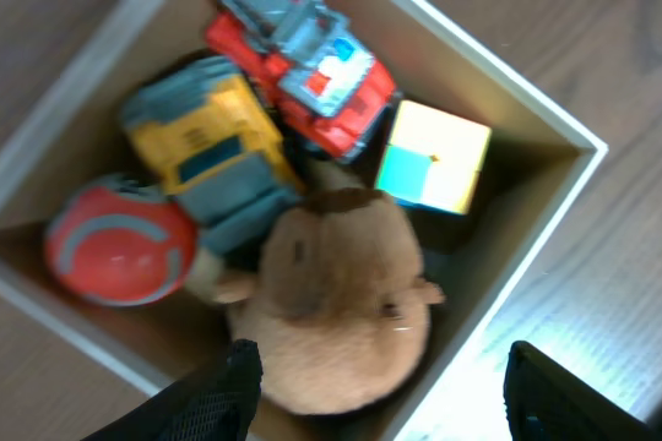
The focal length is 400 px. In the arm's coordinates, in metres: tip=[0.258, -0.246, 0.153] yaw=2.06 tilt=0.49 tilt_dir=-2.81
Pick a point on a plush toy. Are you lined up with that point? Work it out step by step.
Plush toy: at (331, 314)
Where the gripper would land: (359, 309)
Error right in the image ≈ -0.011 m
Error up in the image ≈ -0.002 m
Image right, in the arm's axes = (cos(yaw), sin(yaw)) = (cos(2.06), sin(2.06)) = (-0.470, 0.883)
Image up, in the arm's axes = (-sin(yaw), cos(yaw)) = (-0.883, -0.470)
Move = error right × image right + error up × image up = -0.011 × (-0.470, 0.883) + (-0.002) × (-0.883, -0.470) = (0.007, -0.009) m
Target = tip + move = (0.258, -0.246) + (0.007, -0.009) = (0.265, -0.255) m
Length of the move = √(0.007² + (-0.009)²) = 0.011 m
Lined up (within 0.02 m)? 0.011 < 0.02, so yes
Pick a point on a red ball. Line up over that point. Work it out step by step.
Red ball: at (121, 234)
Where the gripper would land: (359, 309)
Error right in the image ≈ -0.098 m
Error up in the image ≈ 0.029 m
Image right, in the arm's axes = (cos(yaw), sin(yaw)) = (cos(2.06), sin(2.06)) = (-0.470, 0.883)
Image up, in the arm's axes = (-sin(yaw), cos(yaw)) = (-0.883, -0.470)
Move = error right × image right + error up × image up = -0.098 × (-0.470, 0.883) + 0.029 × (-0.883, -0.470) = (0.020, -0.100) m
Target = tip + move = (0.258, -0.246) + (0.020, -0.100) = (0.278, -0.346) m
Length of the move = √(0.020² + (-0.100)²) = 0.102 m
Already lined up (within 0.02 m)? 0.102 ≥ 0.02, so no
